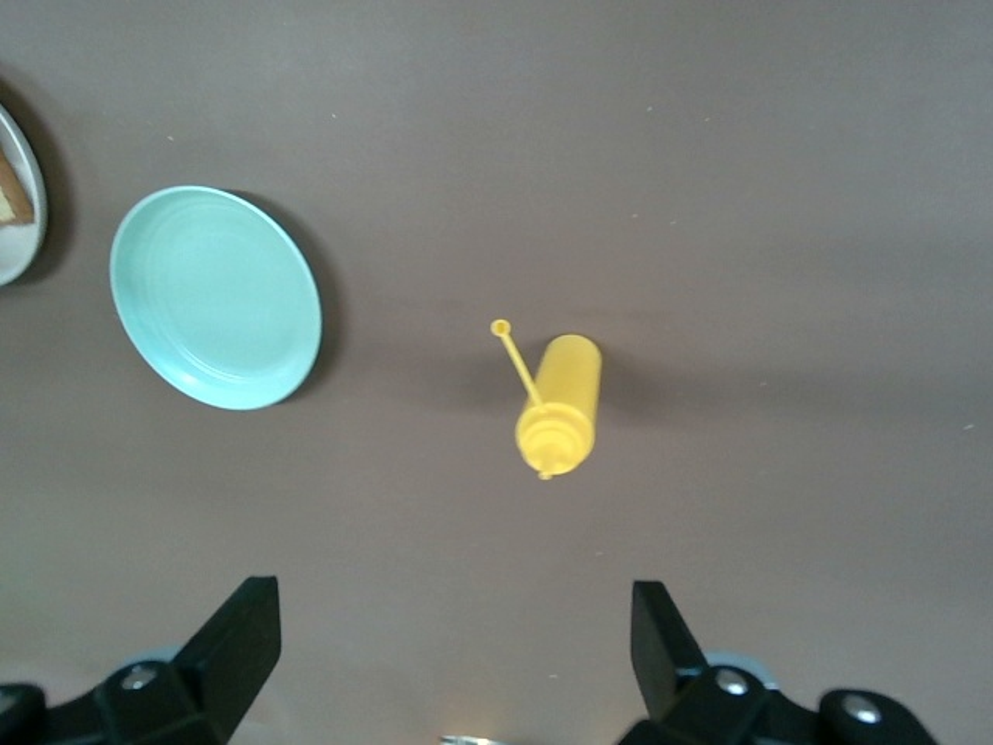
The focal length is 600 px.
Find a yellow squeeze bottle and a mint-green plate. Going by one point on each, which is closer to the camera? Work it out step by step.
Yellow squeeze bottle: pixel (556, 426), depth ≈ 35.9 cm
Mint-green plate: pixel (211, 283), depth ≈ 53.1 cm
Comparison: 35.9 < 53.1
Closer: yellow squeeze bottle
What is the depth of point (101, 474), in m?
0.654
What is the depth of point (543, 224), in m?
0.461
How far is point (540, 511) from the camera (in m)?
0.559
